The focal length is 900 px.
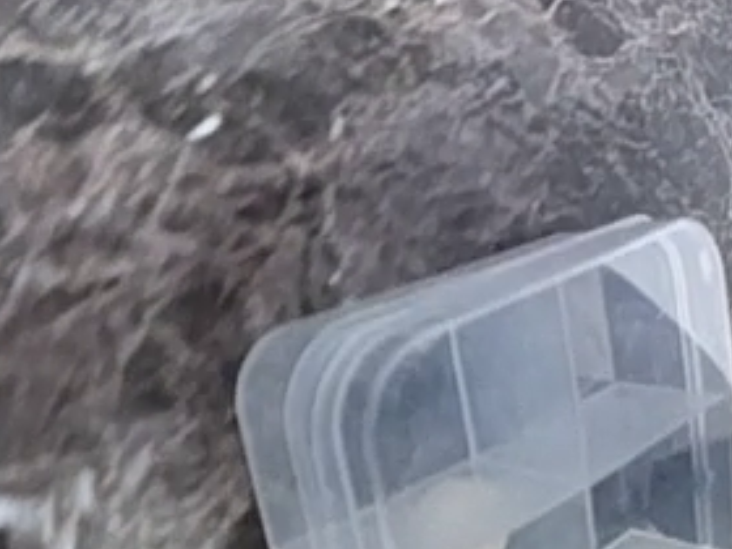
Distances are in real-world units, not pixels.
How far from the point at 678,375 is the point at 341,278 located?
0.057m

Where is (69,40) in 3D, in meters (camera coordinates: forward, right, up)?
(0.085, -0.030, 0.024)

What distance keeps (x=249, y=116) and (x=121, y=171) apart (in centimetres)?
1.7

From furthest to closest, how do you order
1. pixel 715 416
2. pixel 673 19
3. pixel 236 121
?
pixel 673 19
pixel 715 416
pixel 236 121

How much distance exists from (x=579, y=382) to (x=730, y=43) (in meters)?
0.078

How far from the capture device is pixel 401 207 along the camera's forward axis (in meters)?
0.110

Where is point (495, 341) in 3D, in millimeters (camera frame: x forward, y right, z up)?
(117, 17, -9)

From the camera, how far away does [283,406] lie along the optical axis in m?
0.093

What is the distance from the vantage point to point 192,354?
3.68 inches

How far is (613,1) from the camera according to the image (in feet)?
0.448

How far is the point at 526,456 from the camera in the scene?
119 millimetres

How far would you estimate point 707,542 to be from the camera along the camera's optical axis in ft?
0.435

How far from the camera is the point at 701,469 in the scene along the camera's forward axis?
12.8cm

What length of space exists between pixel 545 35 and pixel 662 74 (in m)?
0.030

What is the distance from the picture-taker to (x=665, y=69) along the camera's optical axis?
145 millimetres

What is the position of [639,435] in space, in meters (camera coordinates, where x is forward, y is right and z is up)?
(0.128, 0.041, -0.023)

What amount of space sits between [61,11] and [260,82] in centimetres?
2.4

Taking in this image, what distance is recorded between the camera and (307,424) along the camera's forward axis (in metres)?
0.094

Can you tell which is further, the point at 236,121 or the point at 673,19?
the point at 673,19

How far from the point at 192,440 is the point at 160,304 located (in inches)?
0.59

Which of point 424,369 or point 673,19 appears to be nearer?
point 424,369

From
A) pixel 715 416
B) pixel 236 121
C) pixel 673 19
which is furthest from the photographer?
pixel 673 19
